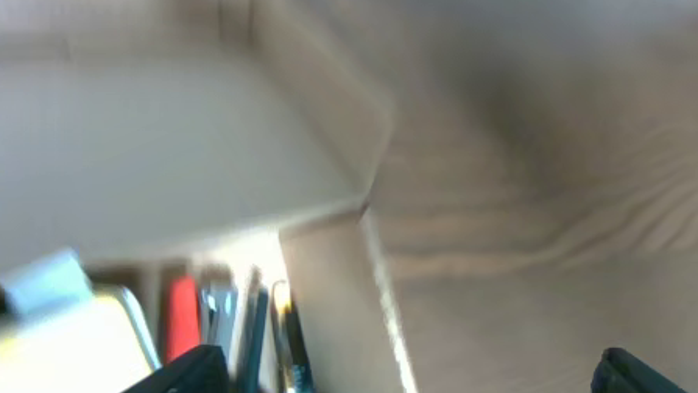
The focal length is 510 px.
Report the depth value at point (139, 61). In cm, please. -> 25.8 centimetres
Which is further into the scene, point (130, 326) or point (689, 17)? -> point (689, 17)
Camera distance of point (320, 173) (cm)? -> 19.4 centimetres
